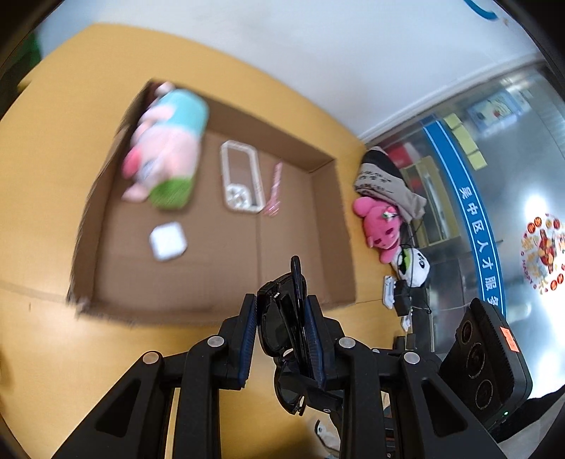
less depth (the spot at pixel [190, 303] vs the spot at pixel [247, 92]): the spot at pixel [190, 303]
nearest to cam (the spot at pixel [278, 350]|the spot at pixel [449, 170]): the spot at pixel [278, 350]
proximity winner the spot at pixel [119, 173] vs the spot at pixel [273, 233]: the spot at pixel [119, 173]
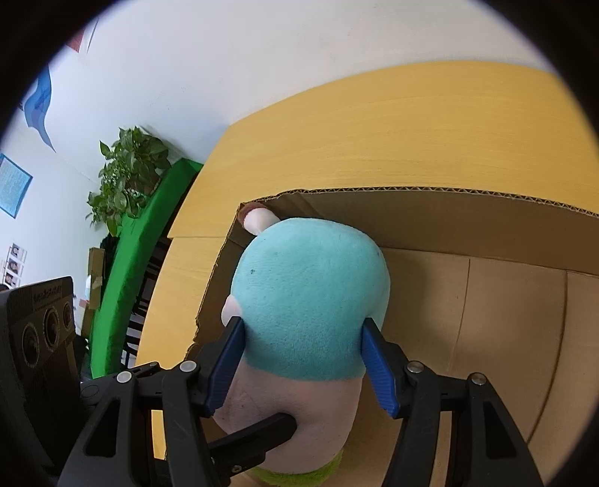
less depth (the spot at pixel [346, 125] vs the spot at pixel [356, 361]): the spot at pixel [356, 361]
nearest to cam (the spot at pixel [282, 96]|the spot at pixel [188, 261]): the spot at pixel [188, 261]
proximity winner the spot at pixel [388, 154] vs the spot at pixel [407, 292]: the spot at pixel [407, 292]
